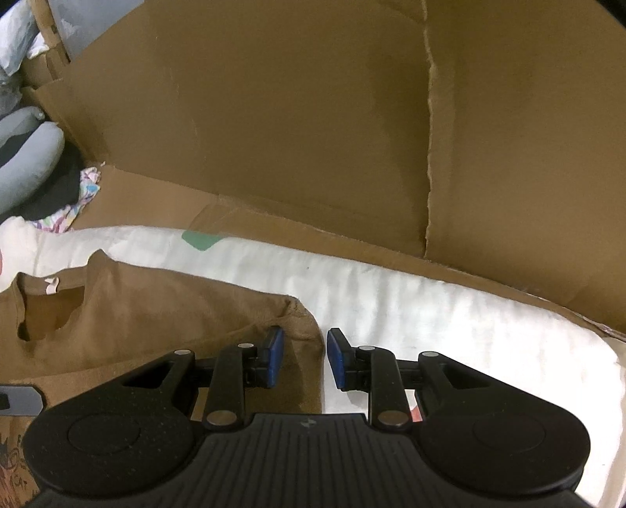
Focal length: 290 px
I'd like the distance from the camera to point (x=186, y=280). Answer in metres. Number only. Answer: 0.193
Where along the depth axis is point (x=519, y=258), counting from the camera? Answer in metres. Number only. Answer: 0.137
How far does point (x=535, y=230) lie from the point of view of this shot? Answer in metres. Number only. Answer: 0.116
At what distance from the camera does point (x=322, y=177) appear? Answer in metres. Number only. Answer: 0.192
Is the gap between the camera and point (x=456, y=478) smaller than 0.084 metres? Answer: yes
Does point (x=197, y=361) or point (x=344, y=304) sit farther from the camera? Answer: point (x=344, y=304)
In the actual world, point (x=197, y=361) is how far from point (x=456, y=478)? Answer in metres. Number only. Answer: 0.082
